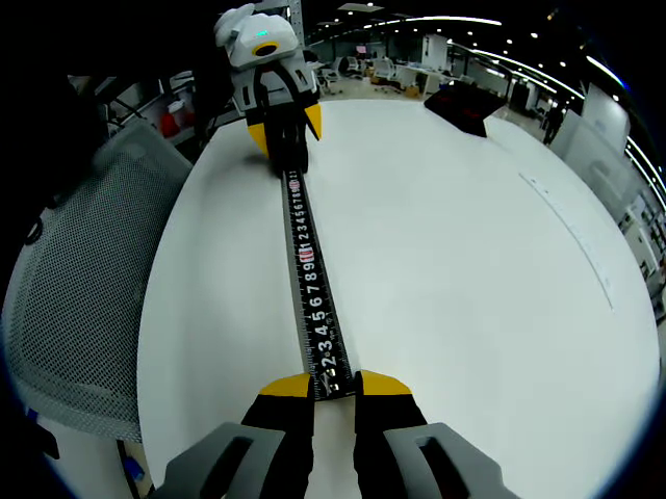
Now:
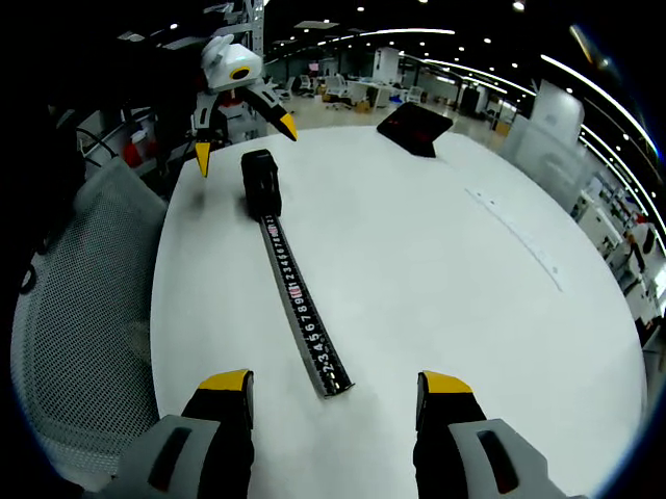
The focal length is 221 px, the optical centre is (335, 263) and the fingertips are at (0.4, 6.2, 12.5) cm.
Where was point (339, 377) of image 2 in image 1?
[340, 376]
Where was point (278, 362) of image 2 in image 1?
[271, 340]
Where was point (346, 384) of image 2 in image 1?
[346, 387]
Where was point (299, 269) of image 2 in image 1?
[315, 229]
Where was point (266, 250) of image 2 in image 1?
[282, 205]
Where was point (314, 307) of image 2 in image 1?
[326, 275]
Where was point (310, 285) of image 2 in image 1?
[329, 250]
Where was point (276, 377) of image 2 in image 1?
[266, 358]
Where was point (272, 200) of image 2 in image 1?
[296, 151]
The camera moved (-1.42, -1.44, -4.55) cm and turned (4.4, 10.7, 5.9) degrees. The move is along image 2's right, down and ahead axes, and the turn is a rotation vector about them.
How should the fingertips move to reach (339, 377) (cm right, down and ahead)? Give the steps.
Same point in image 1: (340, 376)
Lens distortion: small
With the camera's turn undone = (340, 376) rotated by (-4.4, -10.7, -5.9) degrees = (311, 400)
Shift in x = 311 - 339 = -28 px
Pixels from centre = 311 - 335 = -24 px
Depth = (focal length × move right - pixels from centre × move ahead) / shift = (221 × (-1.42) - (-24) × (-4.55)) / (-28) = (-313.82 - 109.2) / (-28) = -423.02 / (-28) = 15.1 cm
Right of the camera ≈ 0.3 cm
Down from the camera ≈ 8.6 cm
From the fingertips = (right, down, depth) - fingertips = (0.3, 8.6, 15.1) - (0.4, 6.2, 12.5) = (-0.1, 2.4, 2.6) cm
Between the fingers? no
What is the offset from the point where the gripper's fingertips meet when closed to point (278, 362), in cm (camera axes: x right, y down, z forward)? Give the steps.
Same point in image 1: (271, 340)
Lens distortion: small
With the camera's turn undone = (271, 340) rotated by (-4.4, -10.7, -5.9) degrees = (231, 375)
Shift in x = 231 - 278 = -47 px
Pixels from centre = 231 - 335 = -104 px
Depth = (focal length × move right - pixels from centre × move ahead) / shift = (221 × (-1.42) - (-104) × (-4.55)) / (-47) = (-313.82 - 473.2) / (-47) = -787.02 / (-47) = 16.7 cm
Right of the camera ≈ -4.8 cm
Down from the camera ≈ 8.2 cm
From the fingertips = (right, down, depth) - fingertips = (-4.8, 8.2, 16.7) - (0.4, 6.2, 12.5) = (-5.2, 2.0, 4.2) cm
Between the fingers? no
